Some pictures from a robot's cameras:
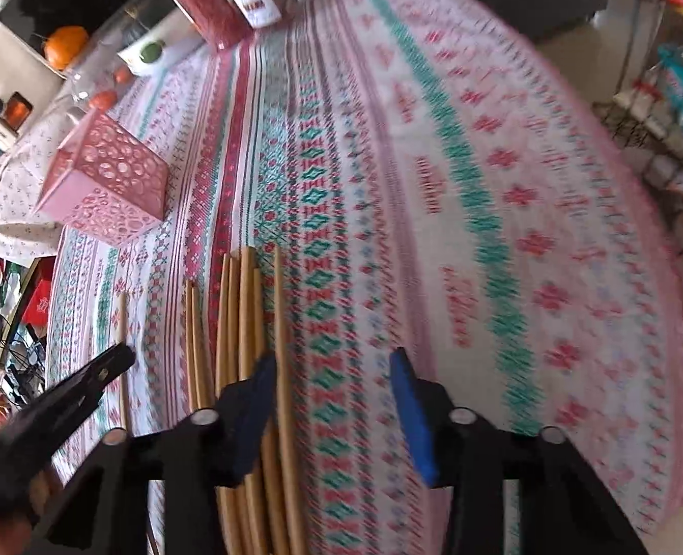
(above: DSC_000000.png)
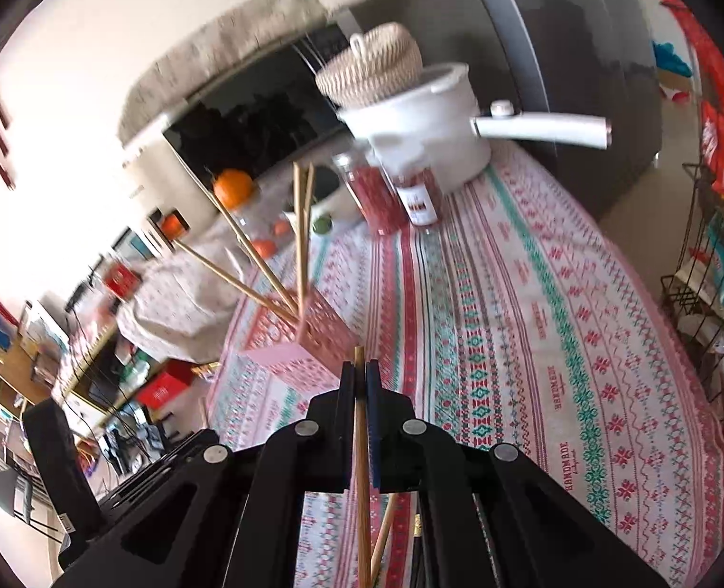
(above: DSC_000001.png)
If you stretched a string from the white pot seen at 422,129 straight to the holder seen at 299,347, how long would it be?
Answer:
13.1 inches
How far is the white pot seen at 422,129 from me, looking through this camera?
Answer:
14.2 inches
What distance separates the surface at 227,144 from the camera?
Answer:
20.8 inches
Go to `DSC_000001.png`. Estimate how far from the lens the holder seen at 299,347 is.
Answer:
9.6 inches
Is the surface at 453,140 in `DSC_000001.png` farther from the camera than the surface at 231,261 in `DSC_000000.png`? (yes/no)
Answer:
Yes
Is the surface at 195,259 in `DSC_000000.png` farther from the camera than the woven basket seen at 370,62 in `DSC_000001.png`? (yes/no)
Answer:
No
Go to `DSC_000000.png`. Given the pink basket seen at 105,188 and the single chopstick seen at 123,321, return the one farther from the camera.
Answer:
The single chopstick
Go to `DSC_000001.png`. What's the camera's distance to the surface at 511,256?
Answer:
12.4 inches
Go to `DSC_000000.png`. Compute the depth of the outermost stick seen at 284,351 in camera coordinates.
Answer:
6.3 inches
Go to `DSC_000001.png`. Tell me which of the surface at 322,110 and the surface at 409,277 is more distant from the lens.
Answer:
The surface at 322,110
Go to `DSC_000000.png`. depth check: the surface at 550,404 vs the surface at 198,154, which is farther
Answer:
The surface at 198,154
